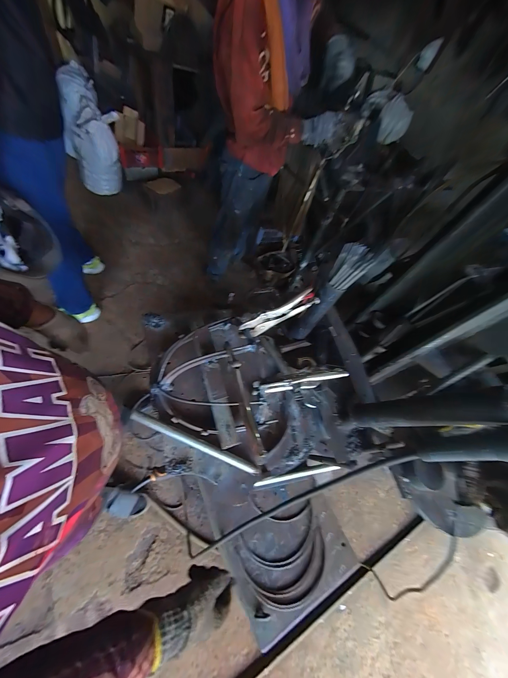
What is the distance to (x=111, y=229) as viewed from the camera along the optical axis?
174.5cm

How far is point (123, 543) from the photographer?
0.953m

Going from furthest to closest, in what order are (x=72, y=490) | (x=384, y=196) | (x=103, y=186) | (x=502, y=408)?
(x=103, y=186)
(x=384, y=196)
(x=502, y=408)
(x=72, y=490)

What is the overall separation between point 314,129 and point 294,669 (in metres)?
2.013

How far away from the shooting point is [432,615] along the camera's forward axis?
45.14 inches

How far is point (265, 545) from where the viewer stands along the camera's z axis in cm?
65.9

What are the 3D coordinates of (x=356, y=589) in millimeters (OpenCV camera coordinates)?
(454, 1107, 1085)

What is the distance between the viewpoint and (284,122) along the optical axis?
2.963 ft

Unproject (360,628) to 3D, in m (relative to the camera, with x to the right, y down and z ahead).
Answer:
(0.447, 1.211, 1.028)

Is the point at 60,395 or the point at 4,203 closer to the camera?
the point at 60,395

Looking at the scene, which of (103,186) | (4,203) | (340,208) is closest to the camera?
(4,203)

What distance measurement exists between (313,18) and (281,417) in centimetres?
160.0

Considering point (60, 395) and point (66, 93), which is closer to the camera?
point (60, 395)

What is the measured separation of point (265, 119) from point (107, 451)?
1061mm

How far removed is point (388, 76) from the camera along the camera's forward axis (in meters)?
1.640

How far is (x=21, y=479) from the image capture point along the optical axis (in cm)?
20.0

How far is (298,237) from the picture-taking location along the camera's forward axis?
214.3 cm

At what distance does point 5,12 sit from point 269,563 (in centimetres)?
151.3

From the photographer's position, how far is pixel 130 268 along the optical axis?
5.401 ft

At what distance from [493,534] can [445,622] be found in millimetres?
524

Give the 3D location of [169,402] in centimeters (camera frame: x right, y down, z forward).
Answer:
(-16.5, 12.4, 48.0)

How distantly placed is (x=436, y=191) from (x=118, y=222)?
7.284 feet

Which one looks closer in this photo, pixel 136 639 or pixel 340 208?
pixel 136 639
